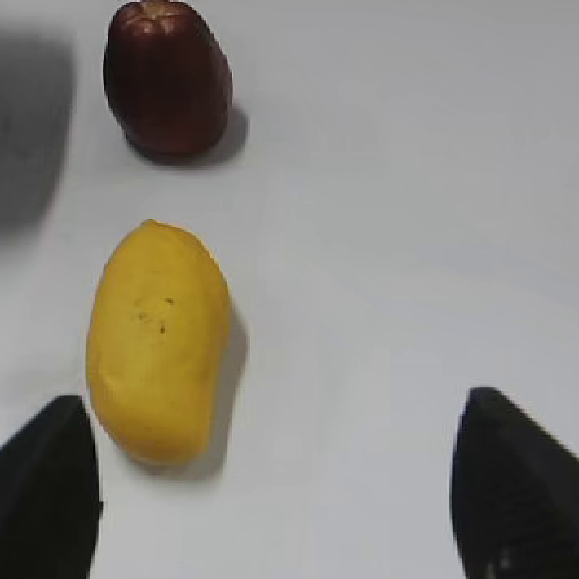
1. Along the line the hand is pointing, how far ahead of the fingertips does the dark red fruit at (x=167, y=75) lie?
~36.2 cm
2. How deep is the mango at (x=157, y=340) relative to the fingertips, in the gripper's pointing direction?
~21.1 cm
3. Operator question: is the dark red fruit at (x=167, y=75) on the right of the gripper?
No
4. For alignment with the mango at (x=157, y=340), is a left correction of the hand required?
Yes
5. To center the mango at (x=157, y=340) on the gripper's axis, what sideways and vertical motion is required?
5.0 cm to the left and 9.0 cm down
